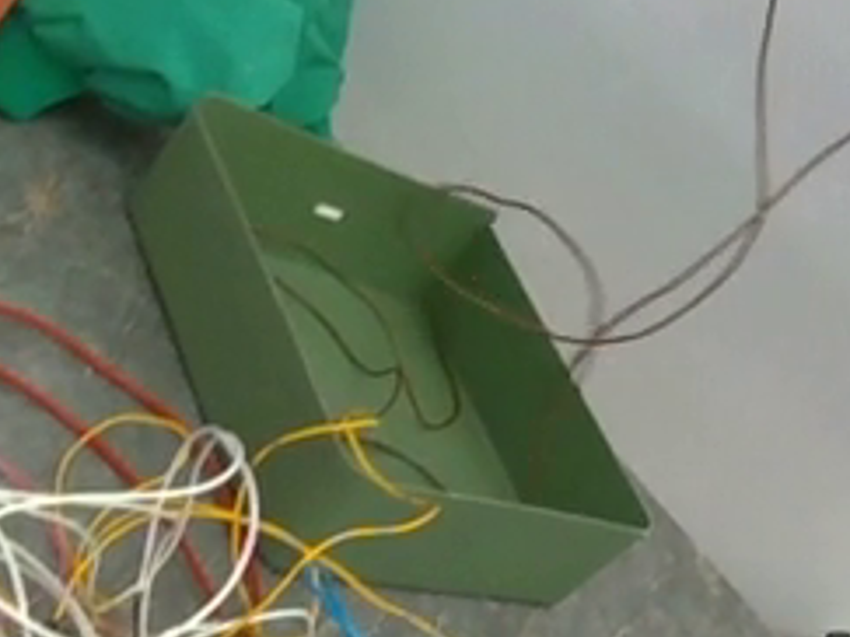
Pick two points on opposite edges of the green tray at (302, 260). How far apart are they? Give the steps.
True size ≈ 23.1 cm
Opposite edges: (240, 108), (497, 597)
Size in pixels = √((497 - 240)² + (597 - 108)²) = 552 px
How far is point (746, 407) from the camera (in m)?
0.771
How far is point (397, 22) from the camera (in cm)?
79.9
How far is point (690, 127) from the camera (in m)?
0.742
